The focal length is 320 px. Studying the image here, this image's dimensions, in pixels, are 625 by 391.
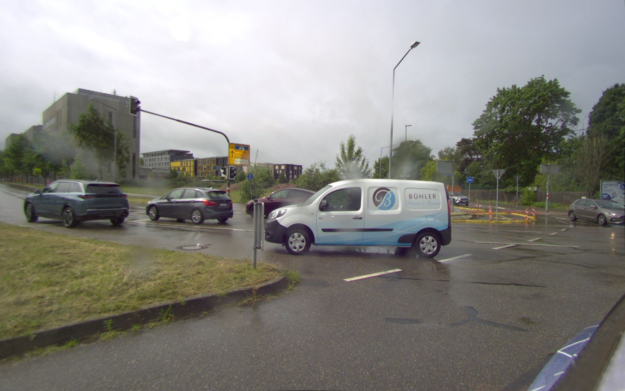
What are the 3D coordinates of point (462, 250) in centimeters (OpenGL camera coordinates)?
(401, -148, -844)

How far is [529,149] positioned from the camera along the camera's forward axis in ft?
200

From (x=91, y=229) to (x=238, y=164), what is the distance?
1276 centimetres

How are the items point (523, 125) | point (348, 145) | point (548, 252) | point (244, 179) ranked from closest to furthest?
point (548, 252) < point (348, 145) < point (244, 179) < point (523, 125)

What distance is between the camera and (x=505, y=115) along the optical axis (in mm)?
52948

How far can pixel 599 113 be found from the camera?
38490mm

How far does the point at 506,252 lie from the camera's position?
817cm

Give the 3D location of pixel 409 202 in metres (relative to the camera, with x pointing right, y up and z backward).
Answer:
(2.40, -0.25, -7.65)

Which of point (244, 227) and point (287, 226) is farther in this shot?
point (244, 227)

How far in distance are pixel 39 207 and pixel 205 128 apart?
426 inches

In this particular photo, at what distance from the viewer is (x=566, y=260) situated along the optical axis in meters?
7.43

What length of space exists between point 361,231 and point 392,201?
3.36ft

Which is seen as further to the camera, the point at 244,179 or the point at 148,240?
the point at 244,179

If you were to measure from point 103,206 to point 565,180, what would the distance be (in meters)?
50.0

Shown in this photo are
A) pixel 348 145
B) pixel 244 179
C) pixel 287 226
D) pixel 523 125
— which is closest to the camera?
pixel 287 226

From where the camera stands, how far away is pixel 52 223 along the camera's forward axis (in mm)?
12680

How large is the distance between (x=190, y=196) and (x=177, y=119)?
7698 millimetres

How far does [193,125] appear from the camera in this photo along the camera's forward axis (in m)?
20.8

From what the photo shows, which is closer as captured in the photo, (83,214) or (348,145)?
(83,214)

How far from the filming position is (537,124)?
51.8 m

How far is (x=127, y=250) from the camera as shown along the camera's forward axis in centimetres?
653

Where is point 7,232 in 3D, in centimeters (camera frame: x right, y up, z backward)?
(-779, -102, -837)

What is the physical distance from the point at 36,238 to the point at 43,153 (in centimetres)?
6416
